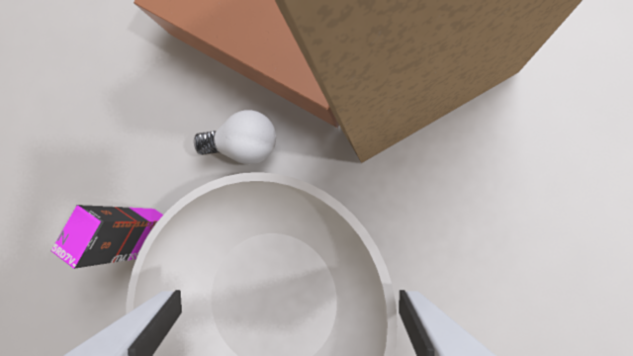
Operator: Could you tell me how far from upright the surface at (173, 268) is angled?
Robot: 44°
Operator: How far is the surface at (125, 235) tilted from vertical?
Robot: 0°
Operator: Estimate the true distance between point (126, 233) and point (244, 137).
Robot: 3 in
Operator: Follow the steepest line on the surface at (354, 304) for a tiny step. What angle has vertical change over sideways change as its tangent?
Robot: 34°
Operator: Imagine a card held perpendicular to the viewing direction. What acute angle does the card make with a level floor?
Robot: 13°
